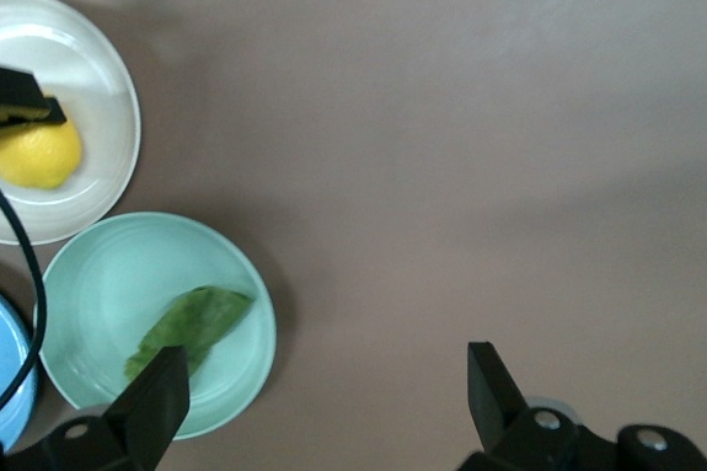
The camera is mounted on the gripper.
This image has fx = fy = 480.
the depth at the lemon?

34.4 centimetres

Could you tell me the side and height adjustment to line the gripper up with the lemon?

22.6 centimetres left and 5.4 centimetres up

